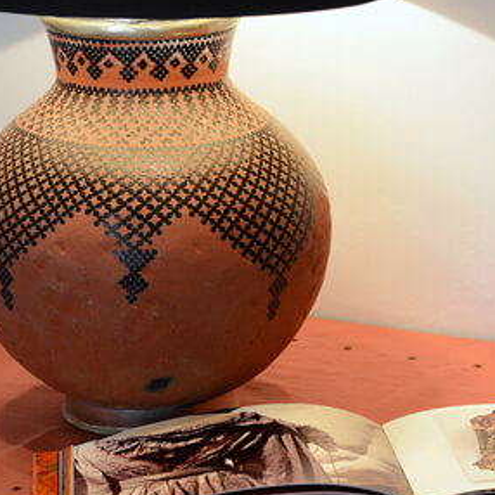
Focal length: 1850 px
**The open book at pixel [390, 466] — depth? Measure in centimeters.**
142.6 cm.

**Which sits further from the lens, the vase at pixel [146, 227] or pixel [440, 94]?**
Pixel [440, 94].

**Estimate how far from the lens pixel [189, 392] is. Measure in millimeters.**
1487 mm.

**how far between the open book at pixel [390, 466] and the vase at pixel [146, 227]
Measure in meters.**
0.263 m.

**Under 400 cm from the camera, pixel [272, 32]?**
Yes.

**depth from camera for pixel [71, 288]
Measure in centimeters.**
143.1 cm.

